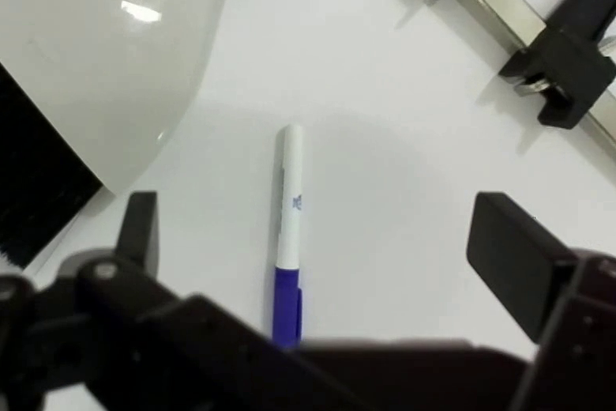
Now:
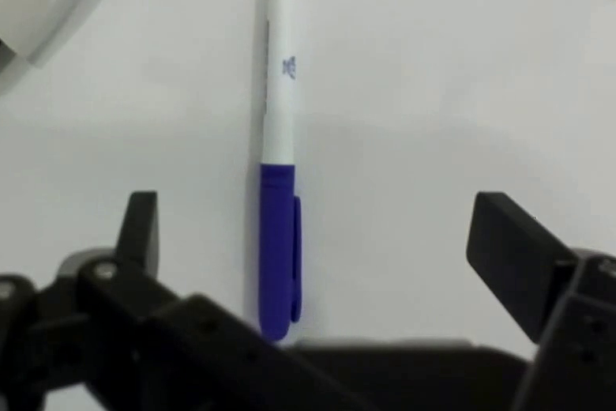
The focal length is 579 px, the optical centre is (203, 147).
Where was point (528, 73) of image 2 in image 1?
[460, 205]
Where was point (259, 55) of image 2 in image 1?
[276, 190]
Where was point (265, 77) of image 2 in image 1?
[280, 207]
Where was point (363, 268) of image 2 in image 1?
[342, 338]
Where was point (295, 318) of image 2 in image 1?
hidden
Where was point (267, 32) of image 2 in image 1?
[282, 174]
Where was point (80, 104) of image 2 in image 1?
hidden
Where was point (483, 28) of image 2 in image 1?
[430, 174]
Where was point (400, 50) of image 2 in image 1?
[373, 188]
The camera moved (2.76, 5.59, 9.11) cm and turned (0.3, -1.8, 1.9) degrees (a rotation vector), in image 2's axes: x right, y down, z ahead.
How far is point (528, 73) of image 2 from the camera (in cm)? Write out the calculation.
In image 1: (460, 205)
Lens distortion: small
With the camera's turn undone = (460, 205) rotated by (-0.3, 1.8, -1.9) degrees = (484, 200)
Parallax in y = 200 − 73 = 127 px
Pixels from centre = 200 − 147 = 53 px
Depth = (focal length × move down − pixels from centre × move ahead) ÷ parallax = (579 × 5.59 − 53 × 9.11) ÷ 127 = (3236.61 − 482.83) ÷ 127 = 2753.78 ÷ 127 = 21.7 cm
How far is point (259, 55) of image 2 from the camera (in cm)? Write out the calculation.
In image 1: (276, 190)
Lens distortion: small
With the camera's turn undone = (276, 190) rotated by (-0.3, 1.8, -1.9) degrees = (296, 190)
Parallax in y = 190 − 55 = 135 px
Pixels from centre = 190 − 147 = 43 px
Depth = (focal length × move down − pixels from centre × move ahead) ÷ parallax = (579 × 5.59 − 43 × 9.11) ÷ 135 = (3236.61 − 391.73) ÷ 135 = 2844.88 ÷ 135 = 21.1 cm
